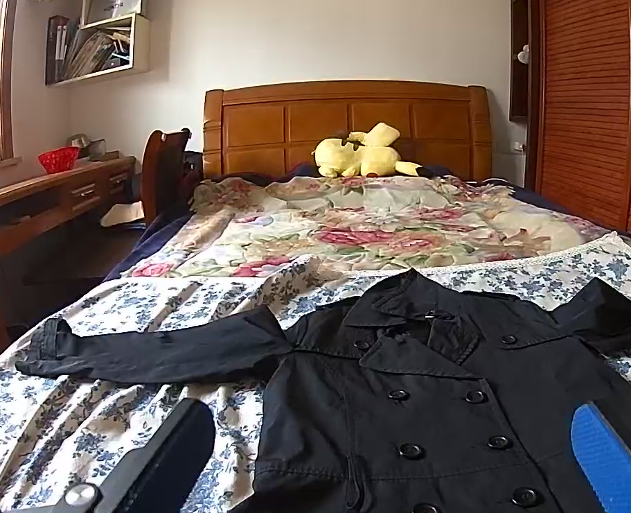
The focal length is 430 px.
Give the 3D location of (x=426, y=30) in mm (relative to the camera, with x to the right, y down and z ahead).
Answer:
(531, -1200, 1967)

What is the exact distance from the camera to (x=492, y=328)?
61.8 cm

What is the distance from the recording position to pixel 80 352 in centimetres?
60.0

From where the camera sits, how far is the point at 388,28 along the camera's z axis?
1.97 meters

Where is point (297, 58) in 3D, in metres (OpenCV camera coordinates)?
(-0.126, -1.009, 2.023)

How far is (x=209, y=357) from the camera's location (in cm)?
56.4

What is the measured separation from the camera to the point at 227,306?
76.2cm

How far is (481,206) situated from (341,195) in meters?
0.56

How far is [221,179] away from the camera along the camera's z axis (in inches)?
74.06

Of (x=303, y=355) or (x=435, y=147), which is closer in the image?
(x=303, y=355)

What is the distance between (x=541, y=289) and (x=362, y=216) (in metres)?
0.83

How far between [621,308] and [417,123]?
1657 mm

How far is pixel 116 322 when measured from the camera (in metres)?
0.74

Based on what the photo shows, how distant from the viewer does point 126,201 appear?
1978mm

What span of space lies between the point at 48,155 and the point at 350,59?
1.55m

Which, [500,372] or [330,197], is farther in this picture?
[330,197]

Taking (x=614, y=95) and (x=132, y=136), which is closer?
(x=614, y=95)
